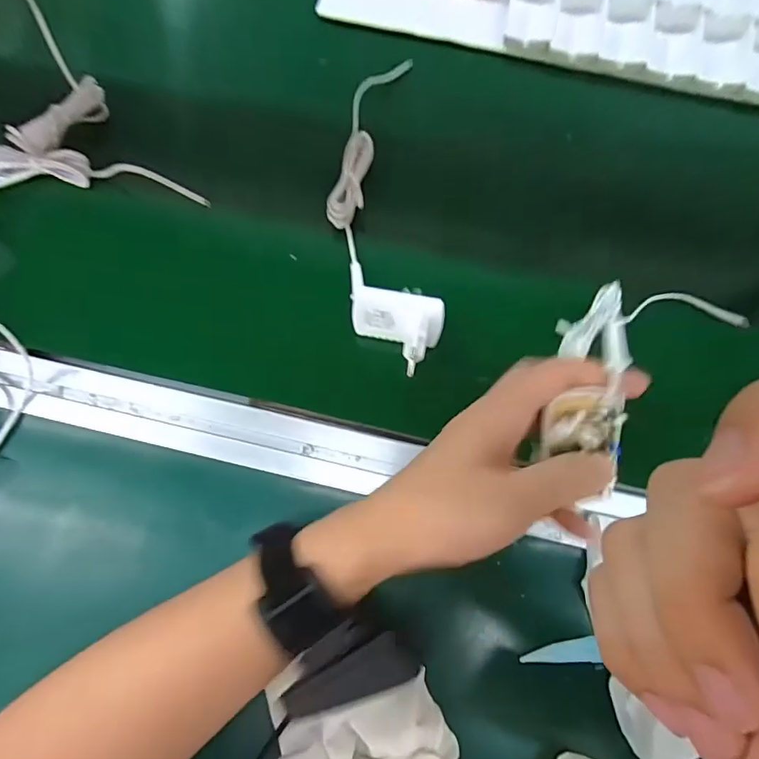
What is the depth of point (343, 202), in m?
0.343
